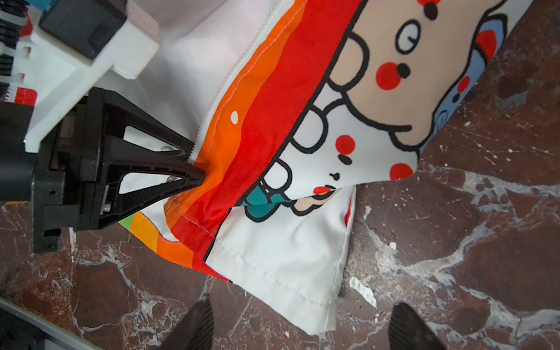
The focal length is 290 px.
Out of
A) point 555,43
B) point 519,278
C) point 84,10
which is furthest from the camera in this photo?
point 519,278

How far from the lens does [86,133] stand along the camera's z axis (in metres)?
0.18

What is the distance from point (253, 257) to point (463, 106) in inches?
7.17

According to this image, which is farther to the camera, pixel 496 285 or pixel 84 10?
pixel 496 285

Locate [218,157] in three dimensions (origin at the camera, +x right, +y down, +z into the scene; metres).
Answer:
(-0.045, -0.013, 0.222)

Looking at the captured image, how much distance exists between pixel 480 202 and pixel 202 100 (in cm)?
21.6

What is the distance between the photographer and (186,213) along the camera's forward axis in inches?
10.19

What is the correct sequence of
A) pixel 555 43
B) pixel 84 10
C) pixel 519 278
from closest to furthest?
pixel 84 10, pixel 555 43, pixel 519 278

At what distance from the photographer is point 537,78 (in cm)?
17.0

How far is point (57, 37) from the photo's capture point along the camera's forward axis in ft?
0.46

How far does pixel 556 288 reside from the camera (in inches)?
7.31

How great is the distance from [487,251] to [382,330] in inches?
3.75

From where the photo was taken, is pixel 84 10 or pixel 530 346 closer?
pixel 84 10

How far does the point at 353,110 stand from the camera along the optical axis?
0.517ft

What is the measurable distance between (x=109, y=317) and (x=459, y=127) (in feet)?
1.25

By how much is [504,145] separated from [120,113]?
261mm

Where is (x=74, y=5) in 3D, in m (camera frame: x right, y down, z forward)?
(-0.092, -0.073, 0.134)

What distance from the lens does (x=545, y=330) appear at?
19.2 cm

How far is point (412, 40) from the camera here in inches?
5.55

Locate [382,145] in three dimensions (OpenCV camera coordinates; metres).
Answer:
(0.057, -0.016, 0.160)

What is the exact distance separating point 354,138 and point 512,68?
11.5cm

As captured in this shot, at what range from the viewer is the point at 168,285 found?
30.7 cm

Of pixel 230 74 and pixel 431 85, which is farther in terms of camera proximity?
pixel 230 74
